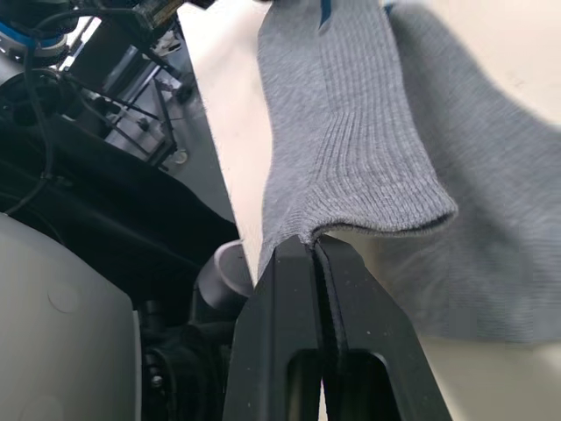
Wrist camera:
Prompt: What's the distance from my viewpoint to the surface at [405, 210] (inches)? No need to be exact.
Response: Maybe 4 inches.

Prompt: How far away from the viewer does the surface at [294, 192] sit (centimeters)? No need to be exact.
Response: Around 13 centimeters.

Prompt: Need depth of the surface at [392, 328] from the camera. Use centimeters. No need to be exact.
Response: Its depth is about 6 centimeters.

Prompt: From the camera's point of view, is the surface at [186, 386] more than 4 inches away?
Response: yep

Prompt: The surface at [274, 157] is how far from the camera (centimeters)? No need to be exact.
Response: I'd estimate 16 centimeters.

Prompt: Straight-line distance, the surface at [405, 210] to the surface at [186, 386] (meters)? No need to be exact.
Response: About 0.23 meters.

